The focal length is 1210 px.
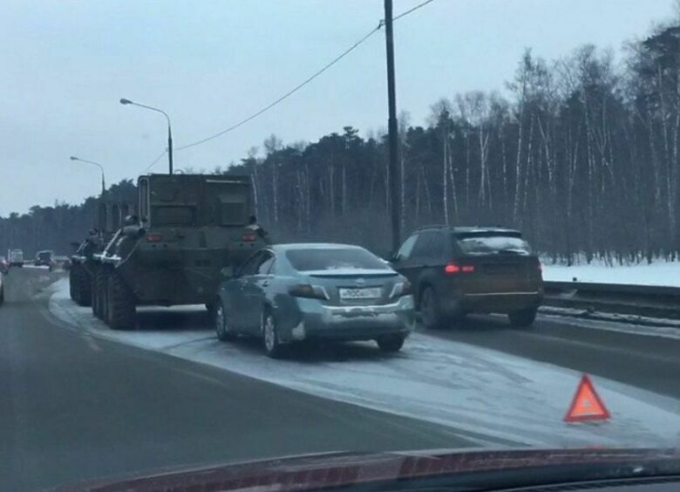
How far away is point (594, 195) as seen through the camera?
54.2m

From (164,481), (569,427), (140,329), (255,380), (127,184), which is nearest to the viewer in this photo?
(164,481)

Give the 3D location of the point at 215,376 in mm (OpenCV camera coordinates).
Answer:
(-1412, 1482, 13742)

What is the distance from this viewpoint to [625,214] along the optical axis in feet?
169

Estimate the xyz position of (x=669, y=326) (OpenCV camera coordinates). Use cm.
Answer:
(509, 124, 1866)

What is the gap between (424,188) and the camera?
72500 mm

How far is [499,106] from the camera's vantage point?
74.7 metres

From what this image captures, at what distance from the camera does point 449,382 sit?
42.3 ft

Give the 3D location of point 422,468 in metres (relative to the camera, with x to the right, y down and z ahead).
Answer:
(0.25, 0.68, 3.72)

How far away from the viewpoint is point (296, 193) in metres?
76.2

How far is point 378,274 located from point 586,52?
5253 cm

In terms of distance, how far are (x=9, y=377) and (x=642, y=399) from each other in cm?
710

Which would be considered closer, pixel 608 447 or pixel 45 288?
pixel 608 447

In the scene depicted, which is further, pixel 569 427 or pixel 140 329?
pixel 140 329

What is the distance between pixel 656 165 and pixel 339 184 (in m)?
28.4

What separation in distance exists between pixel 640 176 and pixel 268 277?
131 ft

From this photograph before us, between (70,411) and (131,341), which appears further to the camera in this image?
(131,341)

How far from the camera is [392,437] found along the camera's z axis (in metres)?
9.42

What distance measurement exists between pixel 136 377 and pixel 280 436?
4.51 meters

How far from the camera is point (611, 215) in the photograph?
172 feet

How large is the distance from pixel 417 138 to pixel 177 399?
64830 mm

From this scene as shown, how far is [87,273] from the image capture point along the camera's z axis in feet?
94.2

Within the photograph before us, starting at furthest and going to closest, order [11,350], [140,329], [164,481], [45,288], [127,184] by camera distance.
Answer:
[127,184]
[45,288]
[140,329]
[11,350]
[164,481]
